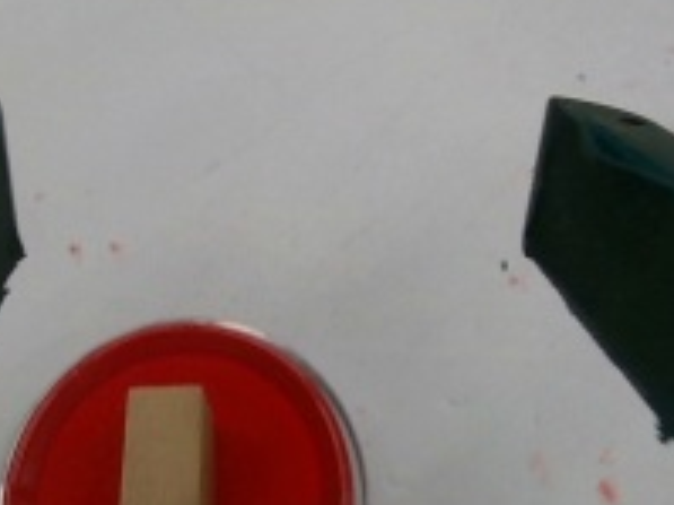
the small wooden stamp block @ (164, 489) depth from viewpoint: 13.5 centimeters.
the spot at (35, 5) depth from viewpoint: 25.8 centimeters.
the spot at (536, 374) depth from viewpoint: 18.9 centimeters.
the spot at (22, 218) depth from viewpoint: 20.9 centimeters.
